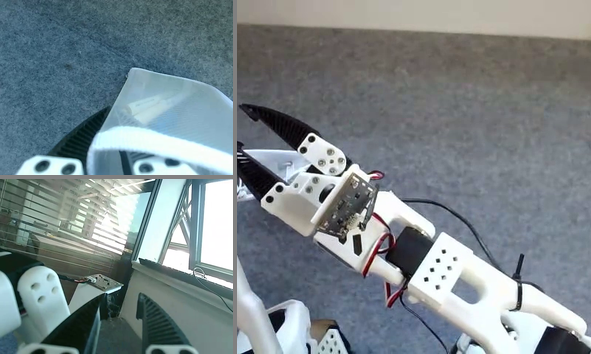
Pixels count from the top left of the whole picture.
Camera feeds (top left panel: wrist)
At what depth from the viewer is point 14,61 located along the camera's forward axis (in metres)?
0.232

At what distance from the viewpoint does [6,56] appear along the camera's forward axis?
0.232 m

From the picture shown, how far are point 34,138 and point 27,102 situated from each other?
0.176 ft

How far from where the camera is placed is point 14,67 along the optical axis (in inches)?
9.14

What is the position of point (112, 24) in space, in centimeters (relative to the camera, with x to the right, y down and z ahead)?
(-0.5, -9.1, 22.9)

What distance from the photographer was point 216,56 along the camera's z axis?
0.230 meters

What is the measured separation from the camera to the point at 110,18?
0.229m

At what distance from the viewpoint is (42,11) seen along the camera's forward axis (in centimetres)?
23.0

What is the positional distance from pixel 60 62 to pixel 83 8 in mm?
82

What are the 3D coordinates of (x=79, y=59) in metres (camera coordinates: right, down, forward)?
(-0.052, -0.042, 0.231)

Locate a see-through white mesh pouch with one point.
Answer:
[171, 109]

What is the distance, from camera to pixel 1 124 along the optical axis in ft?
0.771

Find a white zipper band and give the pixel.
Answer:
(146, 136)

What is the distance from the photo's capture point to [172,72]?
0.231 m

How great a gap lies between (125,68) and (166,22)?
8.6 cm

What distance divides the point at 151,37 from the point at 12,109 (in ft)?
0.725
